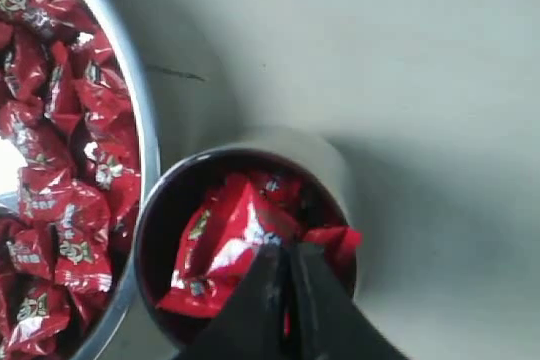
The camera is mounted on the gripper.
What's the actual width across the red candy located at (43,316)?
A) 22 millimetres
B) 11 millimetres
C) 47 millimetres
A
